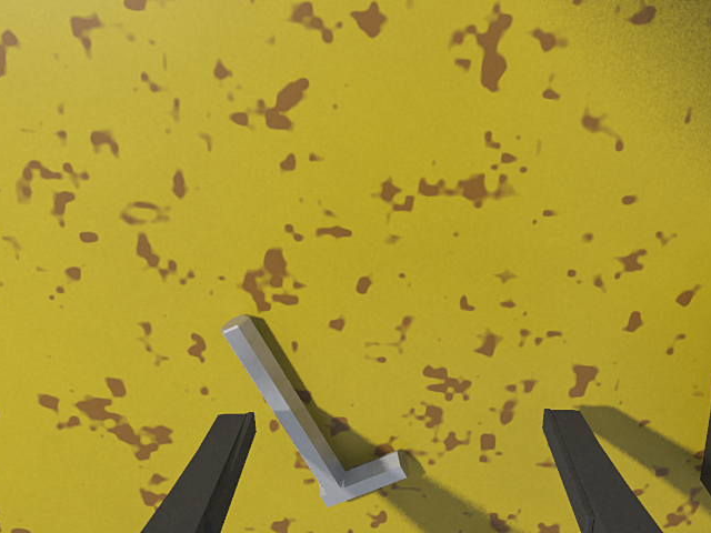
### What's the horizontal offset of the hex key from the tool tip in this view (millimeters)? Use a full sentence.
The left/right gap between the gripper fingers and the hex key measures 24 mm left.

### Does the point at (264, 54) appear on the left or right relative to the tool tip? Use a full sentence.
Aligning the TCP with the point at (264, 54) requires a shift to the left.

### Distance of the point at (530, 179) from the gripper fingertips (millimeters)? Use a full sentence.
The Euclidean distance from the gripper fingertips to the point at (530, 179) is 63 mm.

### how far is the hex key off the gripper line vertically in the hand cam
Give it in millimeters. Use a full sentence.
Looking through the wrist camera, the vertical separation between the gripper's forward line and the hex key is 9 mm down.

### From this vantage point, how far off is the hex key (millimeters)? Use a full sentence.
In this image, the depth of the hex key is roughly 153 mm.

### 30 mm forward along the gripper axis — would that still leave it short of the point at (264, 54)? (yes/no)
No.

